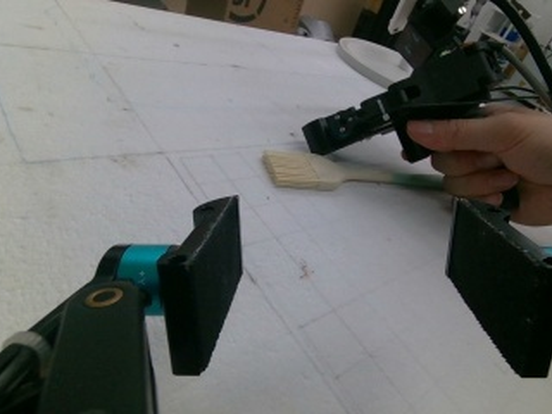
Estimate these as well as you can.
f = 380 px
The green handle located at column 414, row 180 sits 29.1 cm from the camera.
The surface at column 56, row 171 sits 18.0 cm from the camera.
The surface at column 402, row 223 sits 23.9 cm from the camera.
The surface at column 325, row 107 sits 35.1 cm from the camera.
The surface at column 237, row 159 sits 23.5 cm from the camera.
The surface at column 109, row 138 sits 21.1 cm from the camera.
